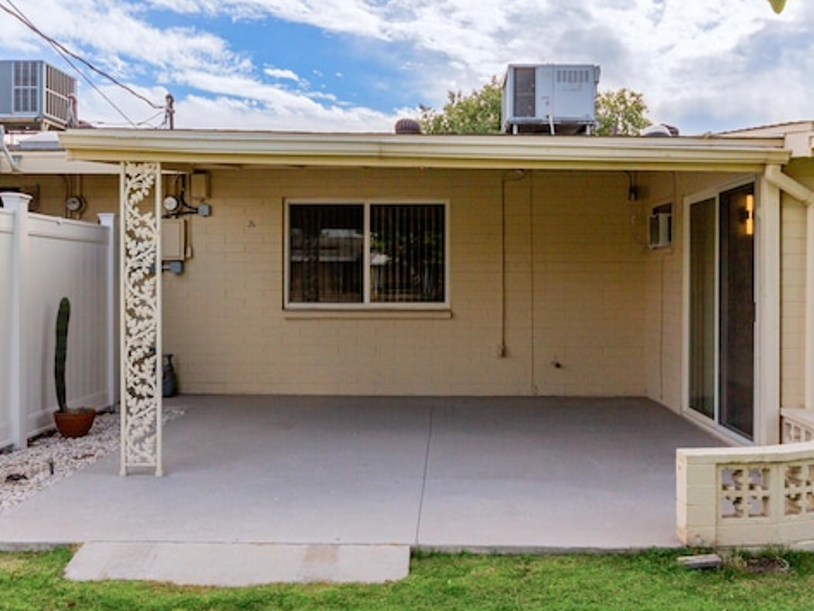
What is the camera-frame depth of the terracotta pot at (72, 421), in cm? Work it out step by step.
Edges: (53, 414), (96, 414)
True span parallel to the image plane ~ 36.4 cm
Span in the image = 96 - 53 = 43 px
Focal length ~ 700 px
Distance from the camera = focal length * true span / span in the image = 700 * 36.4 / 43 = 592.6 cm
